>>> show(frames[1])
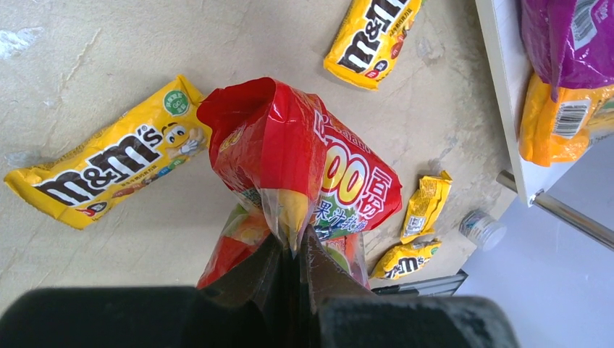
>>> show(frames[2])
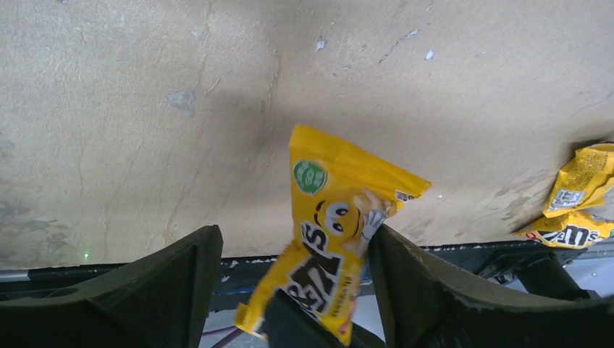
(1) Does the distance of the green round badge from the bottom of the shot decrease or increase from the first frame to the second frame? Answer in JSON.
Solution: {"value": "decrease"}
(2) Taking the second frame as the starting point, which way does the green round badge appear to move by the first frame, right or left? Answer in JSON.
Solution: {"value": "left"}
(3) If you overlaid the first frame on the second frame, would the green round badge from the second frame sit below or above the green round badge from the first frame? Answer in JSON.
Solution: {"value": "below"}
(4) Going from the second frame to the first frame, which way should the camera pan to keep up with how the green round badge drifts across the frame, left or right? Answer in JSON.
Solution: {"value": "left"}
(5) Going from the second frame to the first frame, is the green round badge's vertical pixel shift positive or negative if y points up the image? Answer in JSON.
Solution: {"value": "positive"}
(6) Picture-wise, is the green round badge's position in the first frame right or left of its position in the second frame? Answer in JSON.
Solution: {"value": "left"}
